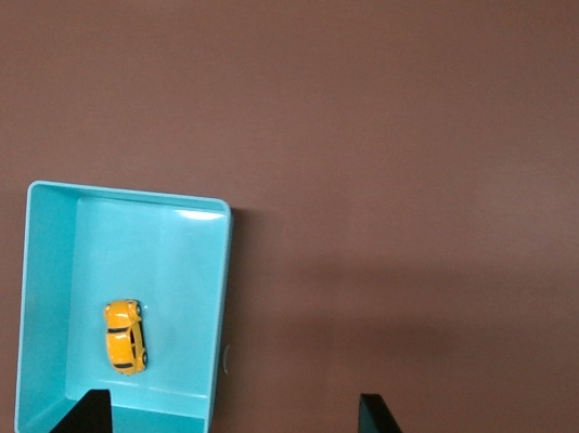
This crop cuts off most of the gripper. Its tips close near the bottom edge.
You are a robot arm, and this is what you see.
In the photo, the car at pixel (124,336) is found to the left of the gripper.
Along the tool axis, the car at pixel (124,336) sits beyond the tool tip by 40.0 cm.
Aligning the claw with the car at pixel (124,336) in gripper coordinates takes 17.8 cm left and 7.8 cm down.
